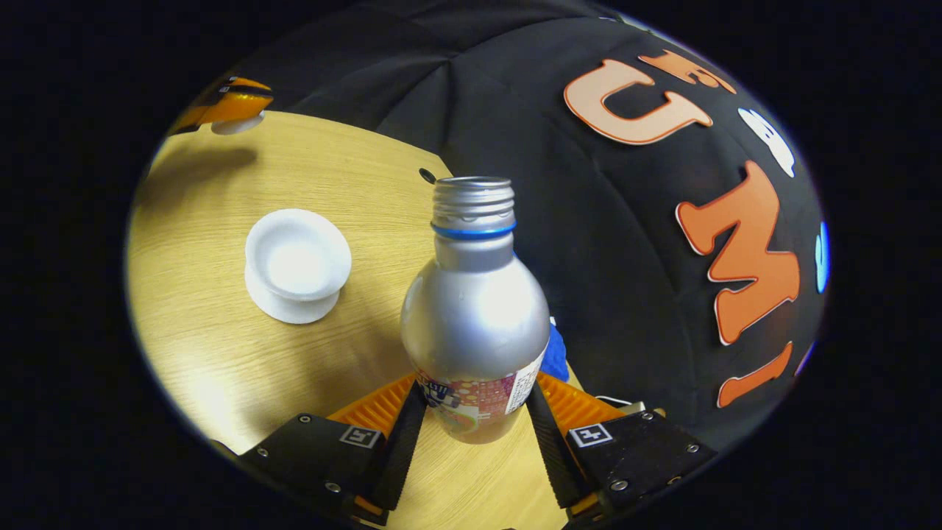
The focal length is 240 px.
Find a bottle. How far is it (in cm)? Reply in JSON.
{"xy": [475, 311], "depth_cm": 7.6}
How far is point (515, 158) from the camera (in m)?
0.508
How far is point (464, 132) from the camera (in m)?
0.575
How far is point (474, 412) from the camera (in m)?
0.096
